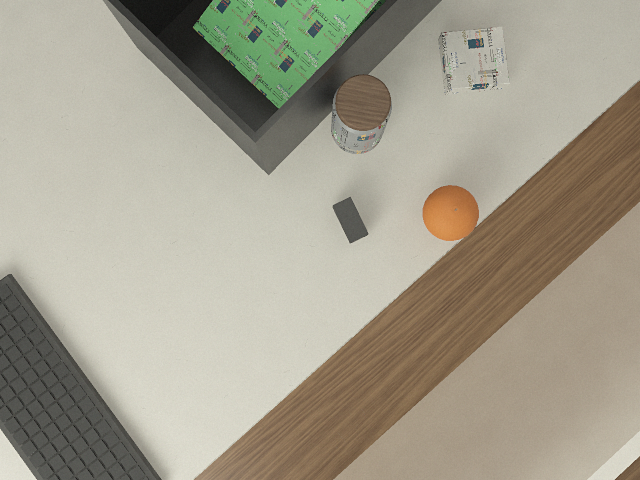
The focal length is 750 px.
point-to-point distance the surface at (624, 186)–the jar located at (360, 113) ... 117 centimetres
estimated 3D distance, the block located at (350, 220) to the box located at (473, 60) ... 28 centimetres
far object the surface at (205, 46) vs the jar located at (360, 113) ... the surface at (205, 46)
